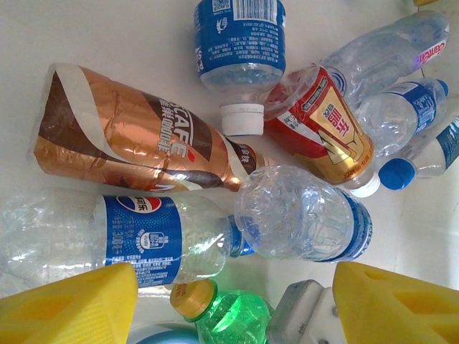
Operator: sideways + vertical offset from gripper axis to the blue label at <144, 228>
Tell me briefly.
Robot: The gripper should go 1.9 in left and 0.9 in down.
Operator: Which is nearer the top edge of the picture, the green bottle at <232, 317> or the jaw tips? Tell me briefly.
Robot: The jaw tips are closer to the top edge than the green bottle at <232, 317>.
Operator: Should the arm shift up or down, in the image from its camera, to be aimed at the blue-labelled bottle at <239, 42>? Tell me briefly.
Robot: Go up.
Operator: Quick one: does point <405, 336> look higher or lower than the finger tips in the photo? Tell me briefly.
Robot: In the photo, point <405, 336> appears lower than the finger tips.
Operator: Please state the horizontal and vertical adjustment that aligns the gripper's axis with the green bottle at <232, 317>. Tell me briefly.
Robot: The offset is 0.0 in left and 4.1 in down.
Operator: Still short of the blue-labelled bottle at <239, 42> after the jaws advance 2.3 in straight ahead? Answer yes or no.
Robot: Yes
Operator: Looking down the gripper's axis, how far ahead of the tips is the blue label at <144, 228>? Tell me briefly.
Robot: 2.1 in.
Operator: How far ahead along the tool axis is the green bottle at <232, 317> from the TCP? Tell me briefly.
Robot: 2.5 in ahead.
